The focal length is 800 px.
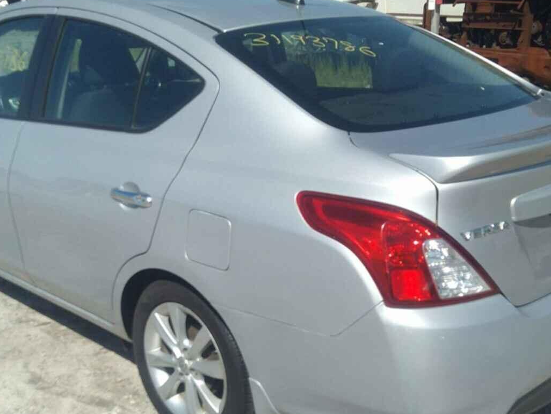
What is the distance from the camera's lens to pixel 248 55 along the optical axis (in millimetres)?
3077

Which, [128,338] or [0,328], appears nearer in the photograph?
[128,338]

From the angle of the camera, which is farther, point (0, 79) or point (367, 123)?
point (0, 79)

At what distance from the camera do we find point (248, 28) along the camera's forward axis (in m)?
3.29

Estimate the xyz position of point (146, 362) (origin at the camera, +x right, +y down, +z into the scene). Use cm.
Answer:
(-53, 64, 328)

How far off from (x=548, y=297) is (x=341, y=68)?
1259 mm

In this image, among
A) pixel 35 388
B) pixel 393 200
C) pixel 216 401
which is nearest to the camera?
pixel 393 200

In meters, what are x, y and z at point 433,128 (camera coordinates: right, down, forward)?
(0.55, -0.27, 2.82)

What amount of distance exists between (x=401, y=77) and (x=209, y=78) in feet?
2.67

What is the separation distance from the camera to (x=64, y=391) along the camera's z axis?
367 cm

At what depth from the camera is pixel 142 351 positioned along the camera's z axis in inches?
129

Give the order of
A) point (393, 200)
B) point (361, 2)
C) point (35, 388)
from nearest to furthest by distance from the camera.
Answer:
point (393, 200) → point (35, 388) → point (361, 2)

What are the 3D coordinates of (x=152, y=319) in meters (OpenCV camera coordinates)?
(-0.49, 0.45, 3.19)

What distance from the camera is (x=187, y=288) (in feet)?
9.69

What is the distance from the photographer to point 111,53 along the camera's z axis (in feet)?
11.6

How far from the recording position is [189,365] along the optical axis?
121 inches

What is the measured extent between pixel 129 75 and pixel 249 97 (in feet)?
2.40

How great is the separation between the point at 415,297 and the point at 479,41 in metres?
8.83

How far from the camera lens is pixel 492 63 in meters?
3.87

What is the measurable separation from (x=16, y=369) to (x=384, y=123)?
2236mm

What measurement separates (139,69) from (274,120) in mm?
828

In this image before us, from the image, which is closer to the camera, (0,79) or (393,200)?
(393,200)

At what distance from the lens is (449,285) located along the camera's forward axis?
2.38 m
